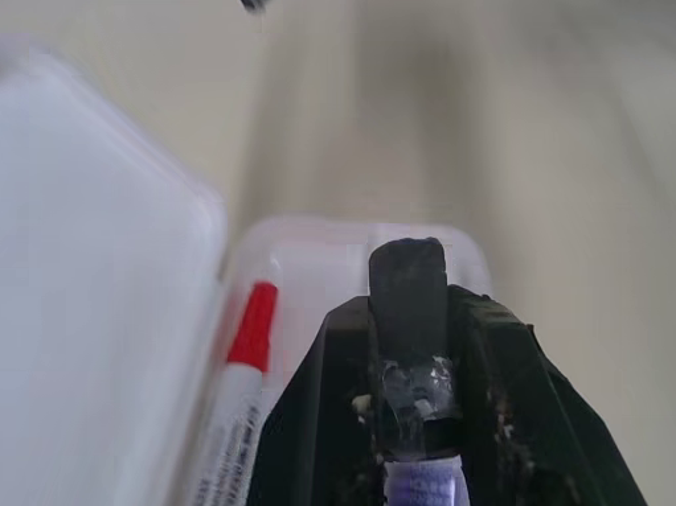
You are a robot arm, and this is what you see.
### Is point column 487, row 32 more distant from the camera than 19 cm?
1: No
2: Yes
2

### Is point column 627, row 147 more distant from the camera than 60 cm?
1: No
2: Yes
1

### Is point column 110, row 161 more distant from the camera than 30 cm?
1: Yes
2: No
2

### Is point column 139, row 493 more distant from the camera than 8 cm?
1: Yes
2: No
1

